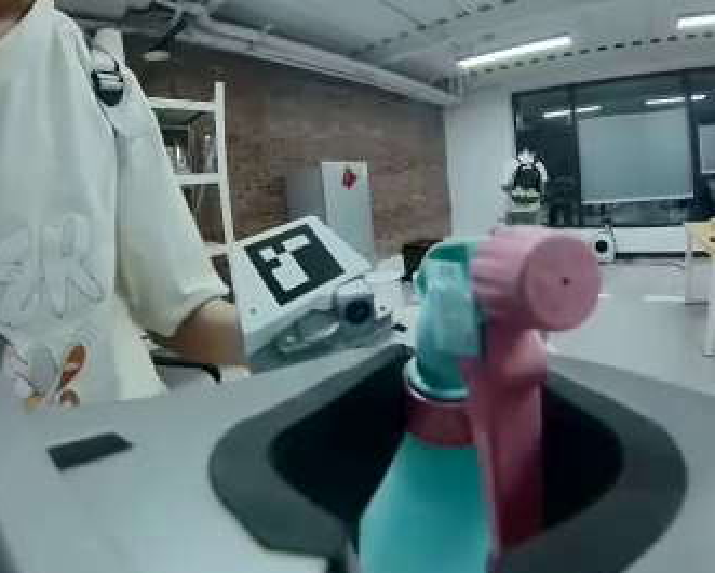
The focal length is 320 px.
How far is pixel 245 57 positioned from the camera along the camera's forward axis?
8.324 ft

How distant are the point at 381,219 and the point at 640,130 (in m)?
3.920

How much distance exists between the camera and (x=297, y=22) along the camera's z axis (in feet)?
8.489

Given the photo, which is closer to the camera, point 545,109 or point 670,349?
point 670,349

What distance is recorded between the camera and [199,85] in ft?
7.729

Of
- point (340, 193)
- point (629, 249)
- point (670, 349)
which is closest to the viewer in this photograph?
point (670, 349)

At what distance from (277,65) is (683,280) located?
4949 millimetres

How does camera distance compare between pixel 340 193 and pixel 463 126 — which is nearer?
pixel 340 193

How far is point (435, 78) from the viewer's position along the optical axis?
170.87 inches

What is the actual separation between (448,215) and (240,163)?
3629 mm

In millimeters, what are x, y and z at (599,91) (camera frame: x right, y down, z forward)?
(3414, -2670, 3247)

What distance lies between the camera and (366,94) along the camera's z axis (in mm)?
3629

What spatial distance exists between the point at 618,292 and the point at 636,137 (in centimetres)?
243.2

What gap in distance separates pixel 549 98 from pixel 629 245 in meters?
2.588

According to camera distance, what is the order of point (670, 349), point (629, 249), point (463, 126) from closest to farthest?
point (670, 349) < point (629, 249) < point (463, 126)

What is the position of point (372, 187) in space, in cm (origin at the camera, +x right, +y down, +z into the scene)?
(15.8, -121.4, 396.6)

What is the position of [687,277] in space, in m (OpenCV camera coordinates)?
(2.904, 0.141, 2.056)

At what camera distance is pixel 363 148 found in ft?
12.373

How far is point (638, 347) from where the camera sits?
76.60 inches

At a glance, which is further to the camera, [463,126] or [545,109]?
[463,126]

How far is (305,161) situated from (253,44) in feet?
4.074

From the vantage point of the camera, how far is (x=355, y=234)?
2.960m

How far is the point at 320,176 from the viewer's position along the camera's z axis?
103.98 inches
